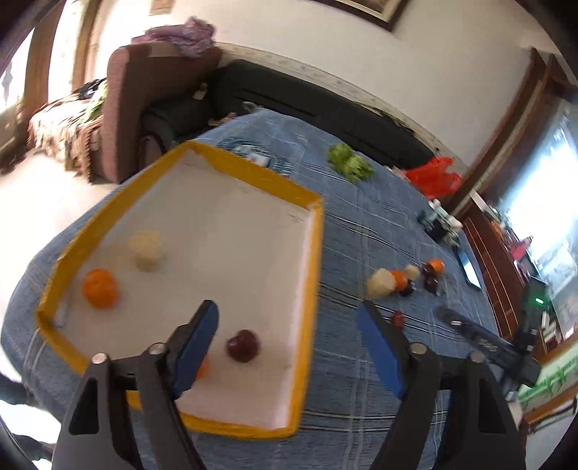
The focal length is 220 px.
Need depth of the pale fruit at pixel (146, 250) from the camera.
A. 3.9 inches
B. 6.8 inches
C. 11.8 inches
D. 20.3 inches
B. 6.8 inches

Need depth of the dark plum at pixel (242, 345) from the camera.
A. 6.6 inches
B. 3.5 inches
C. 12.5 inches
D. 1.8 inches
A. 6.6 inches

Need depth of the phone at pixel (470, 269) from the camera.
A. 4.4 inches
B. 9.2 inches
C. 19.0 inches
C. 19.0 inches

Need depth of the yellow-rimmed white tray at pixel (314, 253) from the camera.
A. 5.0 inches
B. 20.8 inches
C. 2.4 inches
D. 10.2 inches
D. 10.2 inches

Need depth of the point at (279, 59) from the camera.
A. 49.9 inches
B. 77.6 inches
A. 49.9 inches

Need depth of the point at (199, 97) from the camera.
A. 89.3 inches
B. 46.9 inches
B. 46.9 inches

